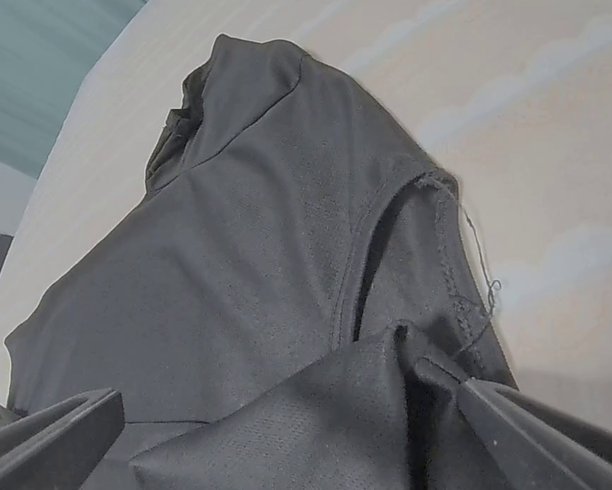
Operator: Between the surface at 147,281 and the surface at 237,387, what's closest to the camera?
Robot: surface at 237,387
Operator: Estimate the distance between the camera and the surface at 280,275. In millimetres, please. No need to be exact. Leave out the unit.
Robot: 177
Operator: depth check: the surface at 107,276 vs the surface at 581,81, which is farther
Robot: surface at 107,276
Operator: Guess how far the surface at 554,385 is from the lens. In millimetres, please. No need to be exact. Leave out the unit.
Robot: 98
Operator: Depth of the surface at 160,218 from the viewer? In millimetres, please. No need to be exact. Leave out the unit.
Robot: 277
